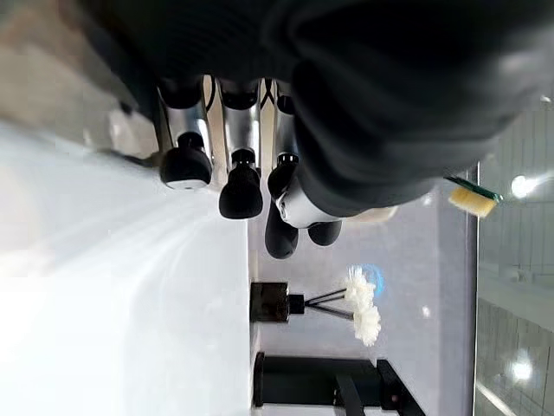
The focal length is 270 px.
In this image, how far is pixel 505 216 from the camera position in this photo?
1.263 feet

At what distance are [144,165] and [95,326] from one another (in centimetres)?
15.0

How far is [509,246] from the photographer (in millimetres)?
386

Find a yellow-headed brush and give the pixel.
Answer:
[471,198]

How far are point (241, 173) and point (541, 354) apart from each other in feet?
1.691

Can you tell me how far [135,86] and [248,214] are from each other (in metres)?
0.083

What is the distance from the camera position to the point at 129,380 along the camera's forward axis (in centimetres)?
28.0

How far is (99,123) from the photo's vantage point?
0.147 m

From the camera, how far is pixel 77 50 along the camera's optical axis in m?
0.080

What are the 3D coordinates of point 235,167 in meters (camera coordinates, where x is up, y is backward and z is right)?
(0.033, -0.157, -0.029)

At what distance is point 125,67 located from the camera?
0.113m

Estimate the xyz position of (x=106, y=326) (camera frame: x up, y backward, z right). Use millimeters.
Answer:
(-95, -248, -163)

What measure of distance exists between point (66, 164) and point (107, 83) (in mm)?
56

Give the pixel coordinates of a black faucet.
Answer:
(329, 386)

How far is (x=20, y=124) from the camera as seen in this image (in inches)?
5.05

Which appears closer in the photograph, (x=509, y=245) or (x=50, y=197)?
(x=50, y=197)

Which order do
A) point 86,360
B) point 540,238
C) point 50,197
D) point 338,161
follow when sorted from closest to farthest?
point 338,161, point 50,197, point 86,360, point 540,238

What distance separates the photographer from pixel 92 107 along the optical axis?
0.452ft

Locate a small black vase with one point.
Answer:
(274, 302)

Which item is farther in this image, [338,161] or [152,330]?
[152,330]
